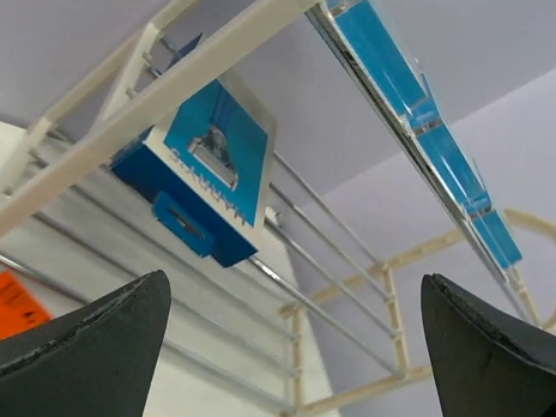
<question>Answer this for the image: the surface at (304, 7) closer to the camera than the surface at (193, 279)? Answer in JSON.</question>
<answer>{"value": true}</answer>
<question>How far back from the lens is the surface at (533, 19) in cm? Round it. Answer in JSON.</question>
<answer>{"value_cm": 60}</answer>
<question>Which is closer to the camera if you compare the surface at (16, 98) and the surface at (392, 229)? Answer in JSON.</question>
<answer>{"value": "surface at (16, 98)"}</answer>
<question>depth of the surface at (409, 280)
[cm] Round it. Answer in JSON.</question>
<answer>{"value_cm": 79}</answer>
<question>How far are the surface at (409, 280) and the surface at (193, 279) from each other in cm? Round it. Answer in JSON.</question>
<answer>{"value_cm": 38}</answer>
